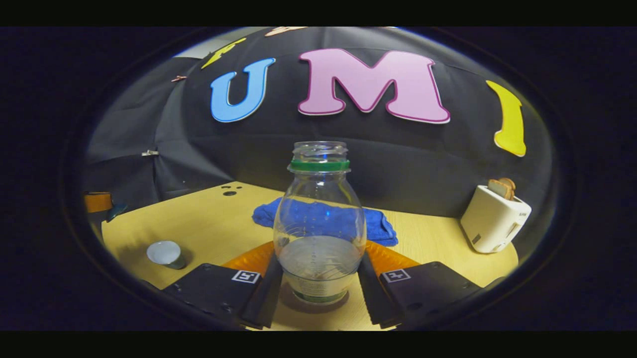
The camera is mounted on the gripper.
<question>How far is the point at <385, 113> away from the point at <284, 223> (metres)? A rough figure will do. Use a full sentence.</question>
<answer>The distance separating the point at <385, 113> and the point at <284, 223> is roughly 0.40 metres.</answer>
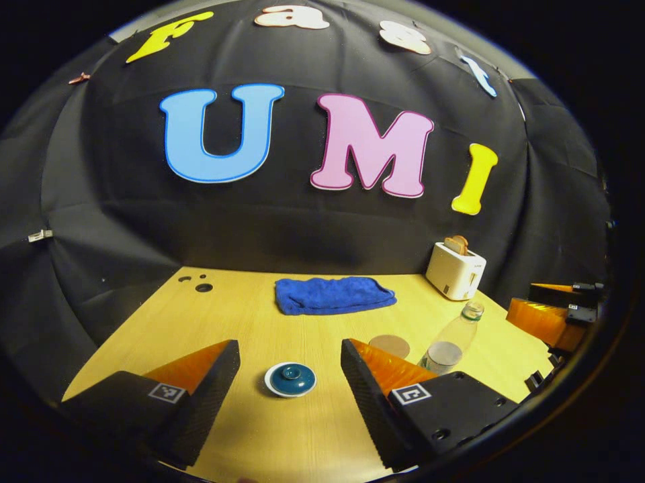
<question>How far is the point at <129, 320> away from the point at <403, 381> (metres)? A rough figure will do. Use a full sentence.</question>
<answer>The distance separating the point at <129, 320> and the point at <403, 381> is roughly 0.60 metres.</answer>
